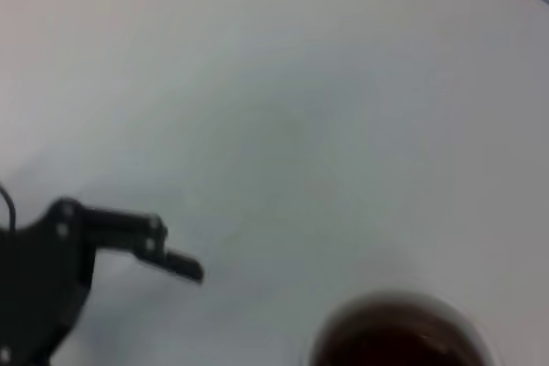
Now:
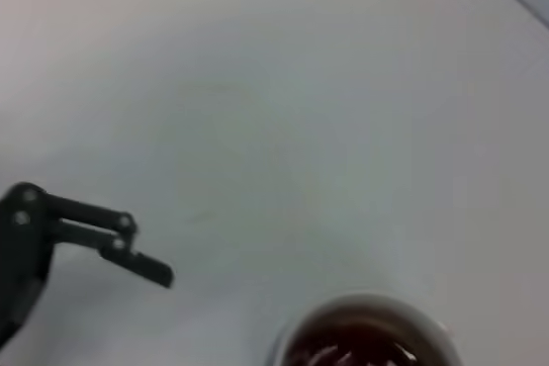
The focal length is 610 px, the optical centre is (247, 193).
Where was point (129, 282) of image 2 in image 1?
[167, 289]
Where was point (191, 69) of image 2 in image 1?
[217, 85]
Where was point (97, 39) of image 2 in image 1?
[129, 66]
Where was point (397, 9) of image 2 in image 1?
[415, 10]
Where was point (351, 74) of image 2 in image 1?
[372, 76]
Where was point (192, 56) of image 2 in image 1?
[217, 73]
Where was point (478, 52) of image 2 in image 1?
[500, 43]
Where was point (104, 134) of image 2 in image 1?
[138, 153]
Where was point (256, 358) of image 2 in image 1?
[292, 356]
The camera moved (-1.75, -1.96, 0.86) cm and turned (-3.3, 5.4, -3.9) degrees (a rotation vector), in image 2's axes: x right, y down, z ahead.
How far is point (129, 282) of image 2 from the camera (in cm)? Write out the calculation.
In image 1: (167, 289)
Lens distortion: small
Corrected for the turn = (167, 289) rotated by (3.3, -5.4, 3.9) degrees = (103, 247)
Parallax in y = 247 - 282 = -35 px
Pixels from centre = 247 - 193 = 54 px
Depth = (focal length * move down - pixels from centre * move ahead) / parallax = (610 * (-1.96) - 54 * 0.86) / (-35) = (-1195.6 - 46.44) / (-35) = -1242.04 / (-35) = 35.5 cm
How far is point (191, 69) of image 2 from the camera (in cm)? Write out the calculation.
In image 1: (217, 85)
Lens distortion: small
Corrected for the turn = (217, 85) rotated by (3.3, -5.4, 3.9) degrees = (167, 43)
Parallax in y = 43 - 69 = -26 px
Pixels from centre = 43 - 193 = -150 px
Depth = (focal length * move down - pixels from centre * move ahead) / parallax = (610 * (-1.96) - (-150) * 0.86) / (-26) = (-1195.6 - (-129)) / (-26) = -1066.6 / (-26) = 41.0 cm
